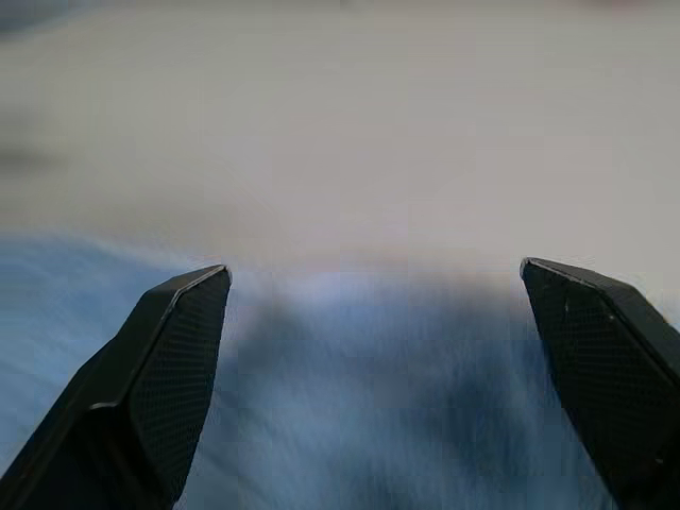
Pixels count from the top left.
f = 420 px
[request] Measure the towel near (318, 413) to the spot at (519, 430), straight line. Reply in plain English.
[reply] They're about 1.9in apart.
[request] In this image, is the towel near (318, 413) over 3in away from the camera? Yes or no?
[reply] yes
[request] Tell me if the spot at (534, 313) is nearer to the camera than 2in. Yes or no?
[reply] no
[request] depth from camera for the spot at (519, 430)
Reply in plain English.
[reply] I'd estimate 3.7in.
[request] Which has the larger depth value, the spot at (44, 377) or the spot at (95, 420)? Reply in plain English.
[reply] Looks like the spot at (44, 377).
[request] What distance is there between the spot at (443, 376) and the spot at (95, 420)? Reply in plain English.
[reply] 3.0in
